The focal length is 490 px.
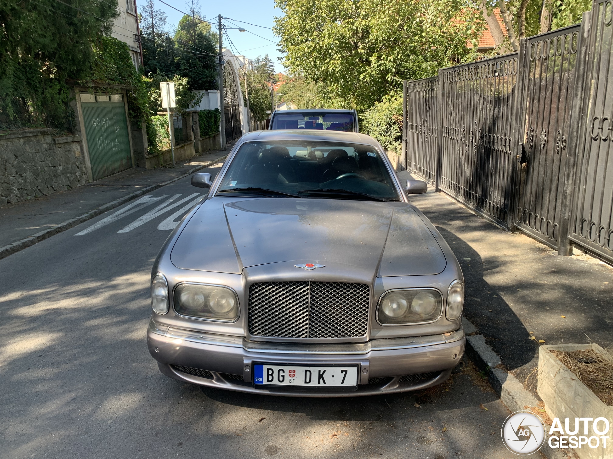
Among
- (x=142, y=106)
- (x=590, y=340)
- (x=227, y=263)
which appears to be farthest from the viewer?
(x=142, y=106)

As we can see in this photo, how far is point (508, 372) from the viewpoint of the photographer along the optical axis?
3.41 m

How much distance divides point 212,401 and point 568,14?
12.3 m

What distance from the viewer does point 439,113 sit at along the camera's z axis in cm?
1115

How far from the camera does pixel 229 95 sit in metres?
46.9

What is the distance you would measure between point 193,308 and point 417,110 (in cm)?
1196

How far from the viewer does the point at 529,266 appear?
553cm

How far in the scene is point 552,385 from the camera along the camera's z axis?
9.46 ft

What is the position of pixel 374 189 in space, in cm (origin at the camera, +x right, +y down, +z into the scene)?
(61, -36, 439)

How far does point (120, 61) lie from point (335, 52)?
7.90m

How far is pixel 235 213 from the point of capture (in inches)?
149

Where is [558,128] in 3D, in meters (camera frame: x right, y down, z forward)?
(2.92, -1.18, 5.74)

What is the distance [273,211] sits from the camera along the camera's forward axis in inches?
149

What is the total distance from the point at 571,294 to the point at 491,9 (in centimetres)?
1113

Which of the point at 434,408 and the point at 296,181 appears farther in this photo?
the point at 296,181

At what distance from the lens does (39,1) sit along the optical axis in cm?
1172

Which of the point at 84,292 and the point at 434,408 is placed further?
the point at 84,292

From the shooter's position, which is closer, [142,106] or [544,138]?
[544,138]

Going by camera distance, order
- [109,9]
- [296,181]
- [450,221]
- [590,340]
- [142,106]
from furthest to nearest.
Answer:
[142,106]
[109,9]
[450,221]
[296,181]
[590,340]

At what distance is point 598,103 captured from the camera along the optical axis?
4.96 meters

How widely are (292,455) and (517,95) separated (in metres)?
5.75

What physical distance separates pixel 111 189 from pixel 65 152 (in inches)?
62.9

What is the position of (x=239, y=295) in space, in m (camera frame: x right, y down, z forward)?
(-0.39, 0.38, 2.85)
